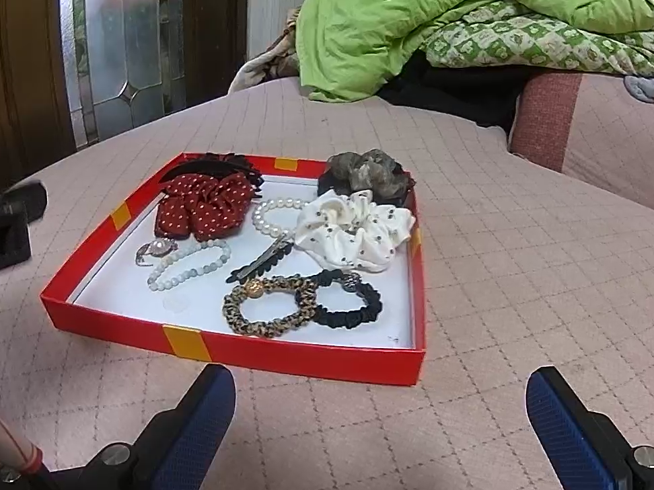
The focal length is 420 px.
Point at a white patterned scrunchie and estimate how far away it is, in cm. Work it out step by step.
Pixel: (352, 230)
Edges: (296, 224), (410, 234)
Apparent span = √((410 - 296)² + (234 - 224)²) = 114 px
True span ≈ 9.1 cm
Depth = focal length · true span / apparent span = 420 · 9.1 / 114 = 33.5 cm
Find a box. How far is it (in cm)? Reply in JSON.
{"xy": [97, 297], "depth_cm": 26.3}
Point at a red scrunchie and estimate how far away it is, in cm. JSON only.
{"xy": [206, 206], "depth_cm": 33.1}
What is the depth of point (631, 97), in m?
0.56
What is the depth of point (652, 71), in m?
0.54
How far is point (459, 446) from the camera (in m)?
0.21
